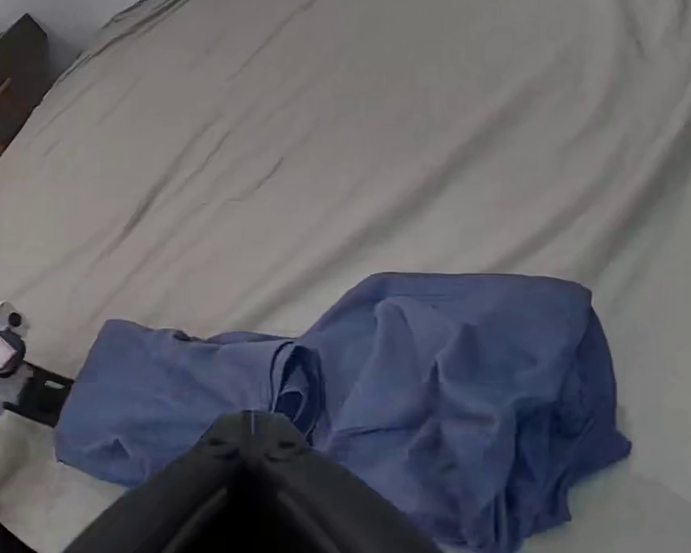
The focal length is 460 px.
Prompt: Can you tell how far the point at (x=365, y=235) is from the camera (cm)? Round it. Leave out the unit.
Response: 36

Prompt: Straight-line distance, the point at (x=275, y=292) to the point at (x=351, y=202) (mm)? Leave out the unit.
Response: 100

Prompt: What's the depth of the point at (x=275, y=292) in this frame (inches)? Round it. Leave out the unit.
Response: 14

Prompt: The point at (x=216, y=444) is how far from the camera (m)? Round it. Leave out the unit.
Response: 0.09

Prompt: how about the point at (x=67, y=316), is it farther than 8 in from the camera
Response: Yes.

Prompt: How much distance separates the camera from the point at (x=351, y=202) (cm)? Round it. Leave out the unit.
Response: 39

